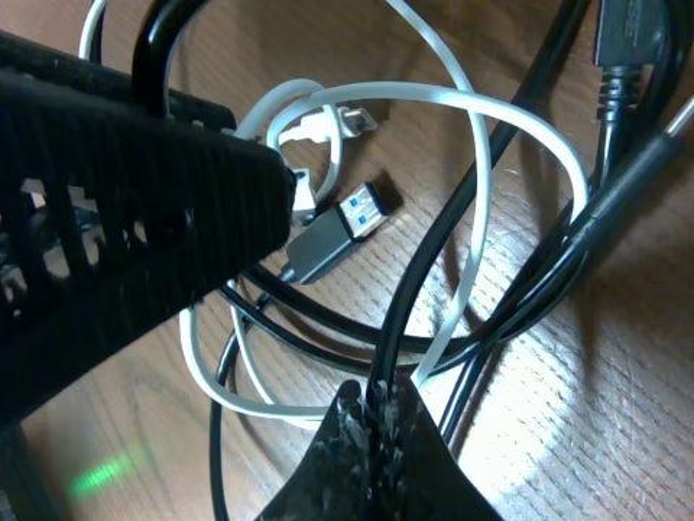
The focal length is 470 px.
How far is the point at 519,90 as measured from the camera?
4.33 inches

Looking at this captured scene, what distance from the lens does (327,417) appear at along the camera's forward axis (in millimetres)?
80

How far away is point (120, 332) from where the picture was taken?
6.9 centimetres

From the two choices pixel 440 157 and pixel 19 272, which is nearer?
pixel 19 272

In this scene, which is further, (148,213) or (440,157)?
(440,157)

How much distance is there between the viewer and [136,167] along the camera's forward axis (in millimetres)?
63

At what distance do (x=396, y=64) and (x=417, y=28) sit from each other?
0.039 feet

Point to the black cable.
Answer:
(404,301)

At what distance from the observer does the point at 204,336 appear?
20.0 cm

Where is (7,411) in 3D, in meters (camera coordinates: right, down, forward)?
(-0.044, 0.020, 0.062)

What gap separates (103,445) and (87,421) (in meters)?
0.02

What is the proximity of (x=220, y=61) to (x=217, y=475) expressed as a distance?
0.17 meters

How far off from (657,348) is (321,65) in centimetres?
11.9

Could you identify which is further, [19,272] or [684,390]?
[684,390]

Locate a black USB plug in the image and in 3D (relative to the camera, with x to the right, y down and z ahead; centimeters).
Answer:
(340, 230), at (-0.2, -0.9, 14.0)

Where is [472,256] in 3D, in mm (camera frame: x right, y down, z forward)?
(30, -1, 112)

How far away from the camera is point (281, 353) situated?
0.566 feet

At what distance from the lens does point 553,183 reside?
0.11 meters

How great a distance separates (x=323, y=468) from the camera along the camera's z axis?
0.210 feet
